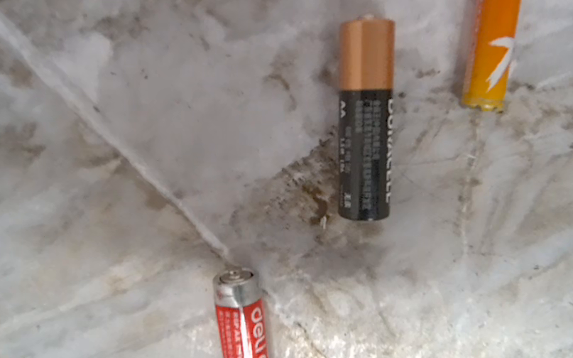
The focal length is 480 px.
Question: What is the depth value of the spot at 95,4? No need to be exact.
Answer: 14 cm

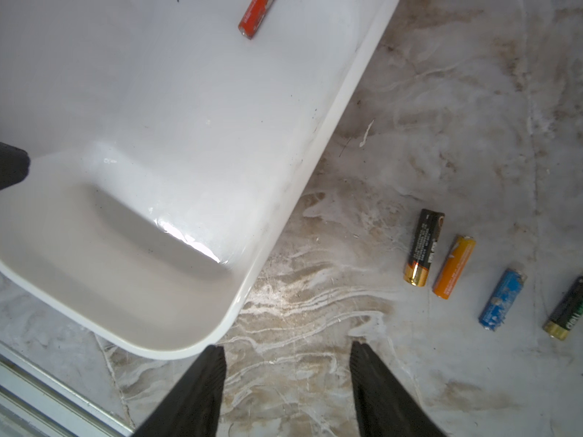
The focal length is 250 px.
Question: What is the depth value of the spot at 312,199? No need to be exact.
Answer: 18 cm

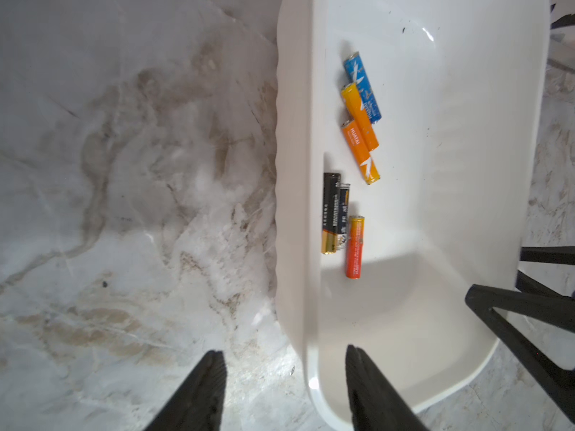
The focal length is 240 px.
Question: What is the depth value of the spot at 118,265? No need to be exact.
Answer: 13 cm

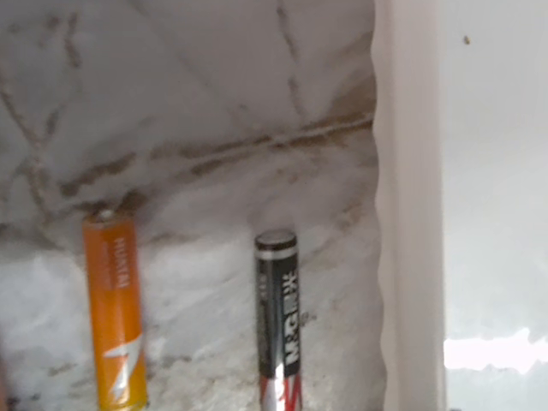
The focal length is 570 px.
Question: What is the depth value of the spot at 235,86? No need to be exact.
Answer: 14 cm

